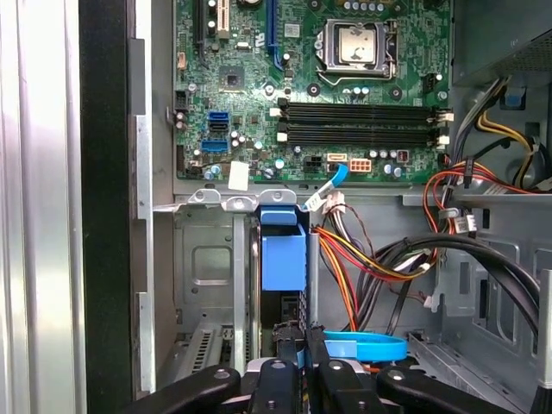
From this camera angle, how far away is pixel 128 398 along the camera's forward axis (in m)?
0.144

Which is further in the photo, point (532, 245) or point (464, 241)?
point (464, 241)

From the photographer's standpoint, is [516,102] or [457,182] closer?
[457,182]

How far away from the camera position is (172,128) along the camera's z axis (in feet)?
0.967

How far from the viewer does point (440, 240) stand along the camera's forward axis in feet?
0.849

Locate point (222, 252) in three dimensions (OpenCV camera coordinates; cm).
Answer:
(-5.0, 3.8, 31.8)

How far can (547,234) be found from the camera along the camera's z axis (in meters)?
0.209

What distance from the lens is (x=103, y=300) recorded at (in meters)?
0.142

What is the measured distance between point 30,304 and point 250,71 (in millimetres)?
291

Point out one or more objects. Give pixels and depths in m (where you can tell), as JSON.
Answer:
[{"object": "metal drive cage", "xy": [202, 277], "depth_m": 0.317}, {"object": "disk", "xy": [284, 250], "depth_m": 0.165}, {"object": "blue flat cable", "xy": [366, 348]}]

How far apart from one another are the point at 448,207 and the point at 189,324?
0.258 m

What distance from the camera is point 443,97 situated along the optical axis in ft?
1.022

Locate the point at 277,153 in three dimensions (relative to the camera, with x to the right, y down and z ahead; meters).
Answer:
(0.001, -0.051, 0.303)

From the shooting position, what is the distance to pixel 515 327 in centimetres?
23.4

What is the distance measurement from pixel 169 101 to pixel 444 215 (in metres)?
0.253

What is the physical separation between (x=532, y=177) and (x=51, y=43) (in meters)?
0.465

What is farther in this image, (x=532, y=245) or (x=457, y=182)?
(x=457, y=182)

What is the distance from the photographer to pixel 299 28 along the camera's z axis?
301 millimetres
